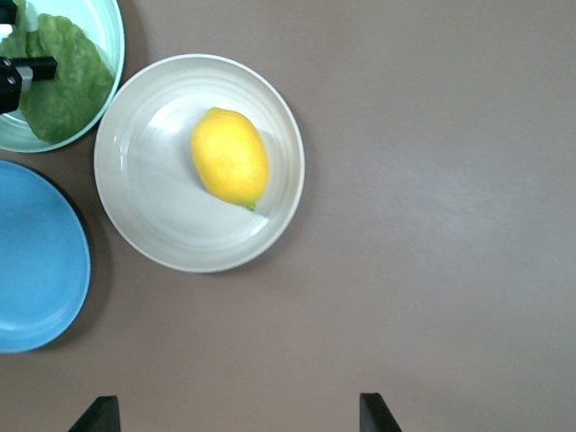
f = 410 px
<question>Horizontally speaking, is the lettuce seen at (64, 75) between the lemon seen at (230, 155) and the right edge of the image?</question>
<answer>no</answer>
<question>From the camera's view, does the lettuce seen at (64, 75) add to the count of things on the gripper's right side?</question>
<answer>no</answer>
